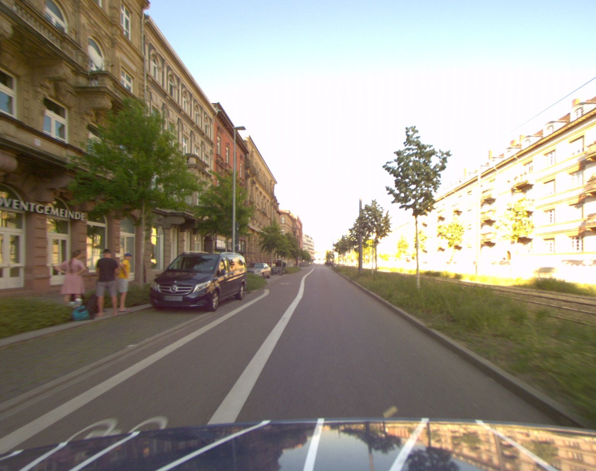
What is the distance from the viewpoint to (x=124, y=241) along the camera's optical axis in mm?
18536

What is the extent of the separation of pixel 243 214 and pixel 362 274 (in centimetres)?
947

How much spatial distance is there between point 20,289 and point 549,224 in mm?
42693

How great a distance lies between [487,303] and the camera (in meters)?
7.00

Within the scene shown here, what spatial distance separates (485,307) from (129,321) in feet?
30.6

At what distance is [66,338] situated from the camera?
6.72 meters

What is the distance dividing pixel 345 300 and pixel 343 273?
65.8 ft

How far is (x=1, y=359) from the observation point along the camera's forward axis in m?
5.38

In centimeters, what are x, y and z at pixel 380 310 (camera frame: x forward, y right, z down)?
(956, 268, 243)

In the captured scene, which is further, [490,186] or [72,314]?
[490,186]

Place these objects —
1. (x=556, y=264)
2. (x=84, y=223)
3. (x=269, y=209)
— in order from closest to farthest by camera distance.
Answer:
(x=84, y=223) < (x=556, y=264) < (x=269, y=209)

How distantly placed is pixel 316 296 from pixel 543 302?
9228mm

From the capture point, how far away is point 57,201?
14225 millimetres

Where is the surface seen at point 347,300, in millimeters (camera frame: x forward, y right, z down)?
(12147, 2046, 2667)

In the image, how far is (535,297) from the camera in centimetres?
1229

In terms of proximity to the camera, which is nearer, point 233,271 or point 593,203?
point 233,271

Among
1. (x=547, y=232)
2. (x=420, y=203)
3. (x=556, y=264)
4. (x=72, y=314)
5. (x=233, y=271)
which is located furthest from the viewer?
(x=547, y=232)

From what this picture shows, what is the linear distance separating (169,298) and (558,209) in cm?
3814

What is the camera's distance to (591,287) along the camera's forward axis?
1226 centimetres

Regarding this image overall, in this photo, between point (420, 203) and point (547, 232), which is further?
point (547, 232)

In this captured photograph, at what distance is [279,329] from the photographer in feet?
24.9

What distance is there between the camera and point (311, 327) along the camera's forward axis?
7674mm

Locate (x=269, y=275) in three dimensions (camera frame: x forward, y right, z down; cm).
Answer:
(2896, -253, 383)
